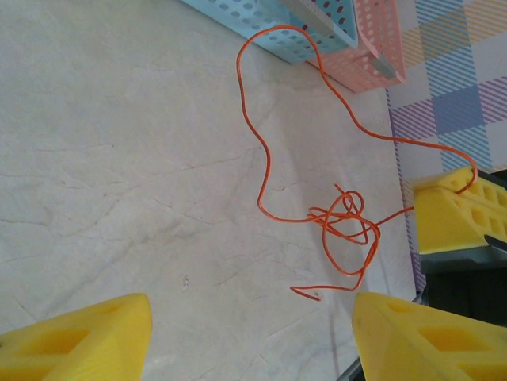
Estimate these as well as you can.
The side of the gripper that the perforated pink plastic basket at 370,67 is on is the right.
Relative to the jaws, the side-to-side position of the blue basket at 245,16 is 0.3 cm left.
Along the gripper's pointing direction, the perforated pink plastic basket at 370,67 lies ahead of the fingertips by 39.9 cm.
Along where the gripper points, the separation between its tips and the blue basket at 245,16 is 26.2 cm.
